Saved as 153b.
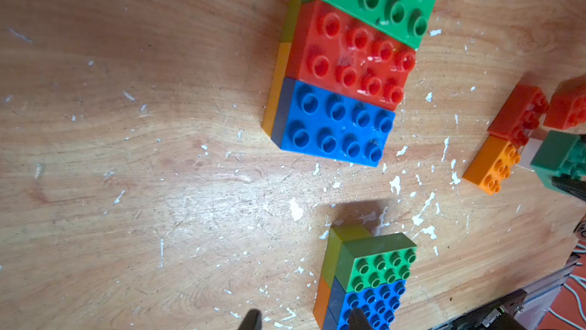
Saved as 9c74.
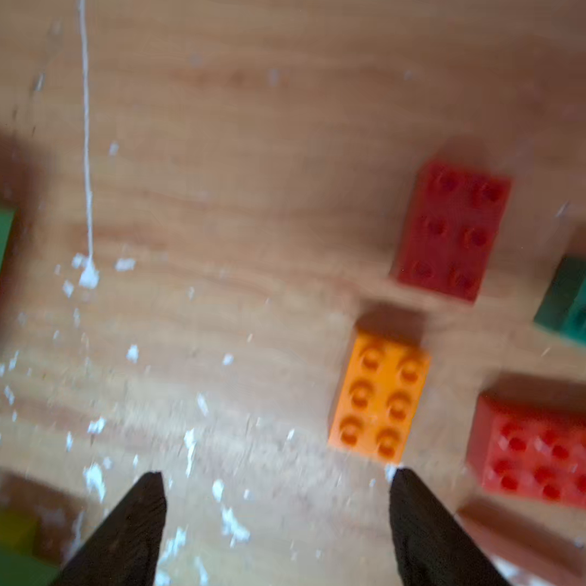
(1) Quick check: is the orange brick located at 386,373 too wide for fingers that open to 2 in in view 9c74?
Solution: No.
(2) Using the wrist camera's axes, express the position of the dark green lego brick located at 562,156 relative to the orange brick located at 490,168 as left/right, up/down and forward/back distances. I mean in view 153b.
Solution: 1.4 in right; 0.3 in up; 1.3 in back.
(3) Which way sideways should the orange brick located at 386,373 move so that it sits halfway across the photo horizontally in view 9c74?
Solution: Left.
